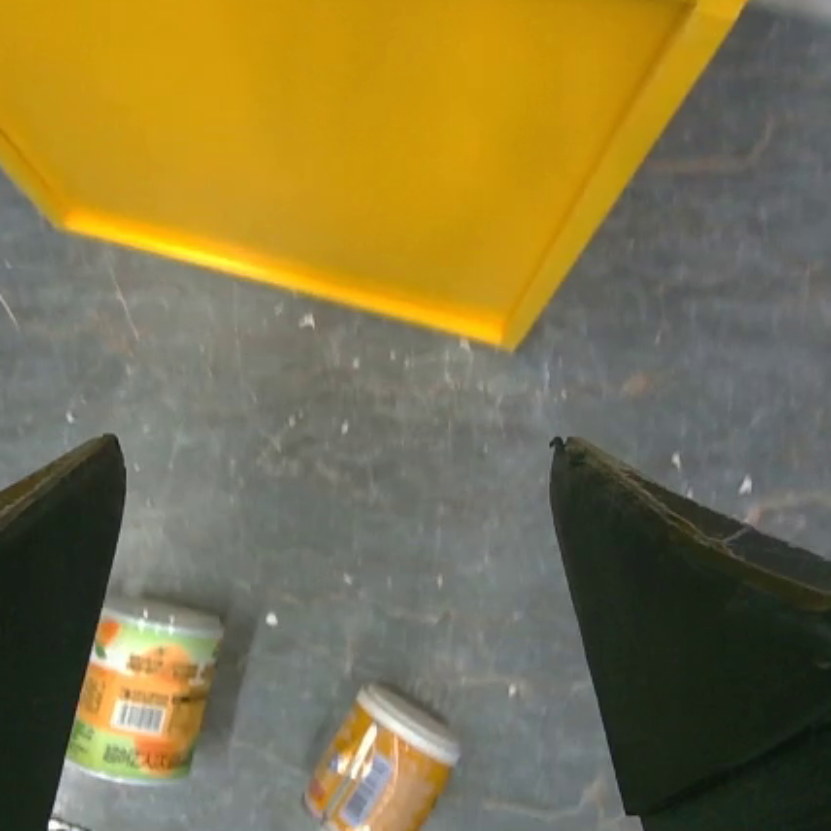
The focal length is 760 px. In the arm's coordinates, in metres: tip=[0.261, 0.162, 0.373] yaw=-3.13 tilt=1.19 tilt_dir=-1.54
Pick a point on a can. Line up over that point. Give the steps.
Can: at (379, 777)
Where the gripper would land: (362, 564)
Offset right in the image ≈ 0.010 m
Offset up in the image ≈ -0.115 m
Image right, in the arm's axes = (cos(yaw), sin(yaw)) = (cos(-3.13), sin(-3.13)) = (-1.000, -0.012)
Image up, in the arm's axes = (-sin(yaw), cos(yaw)) = (0.012, -1.000)
Move = offset right × image right + offset up × image up = 0.010 × (-1.000, -0.012) + (-0.115) × (0.012, -1.000) = (-0.011, 0.115) m
New position = tip + move = (0.261, 0.162) + (-0.011, 0.115) = (0.250, 0.277) m
Length of the move = √((-0.011)² + 0.115²) = 0.116 m
Lined up already (within 0.02 m)? 0.116 ≥ 0.02, so no
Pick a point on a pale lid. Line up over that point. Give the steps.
Pale lid: at (410, 723)
Where the gripper would land: (362, 564)
Offset right in the image ≈ 0.027 m
Offset up in the image ≈ -0.087 m
Image right, in the arm's axes = (cos(yaw), sin(yaw)) = (cos(-3.13), sin(-3.13)) = (-1.000, -0.012)
Image up, in the arm's axes = (-sin(yaw), cos(yaw)) = (0.012, -1.000)
Move = offset right × image right + offset up × image up = 0.027 × (-1.000, -0.012) + (-0.087) × (0.012, -1.000) = (-0.028, 0.087) m
New position = tip + move = (0.261, 0.162) + (-0.028, 0.087) = (0.233, 0.249) m
Length of the move = √((-0.028)² + 0.087²) = 0.091 m
Lined up already (within 0.02 m)? 0.091 ≥ 0.02, so no
